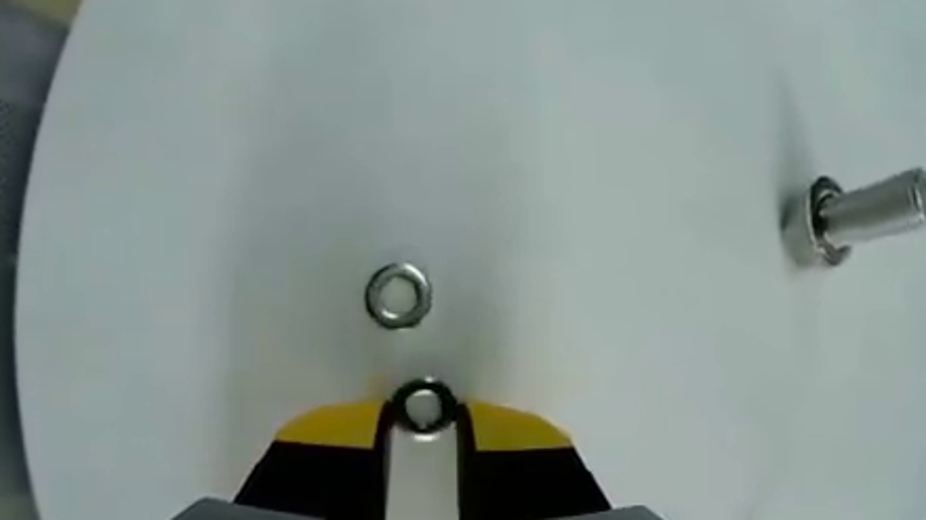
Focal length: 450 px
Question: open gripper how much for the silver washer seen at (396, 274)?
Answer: About 0.8 inches across.

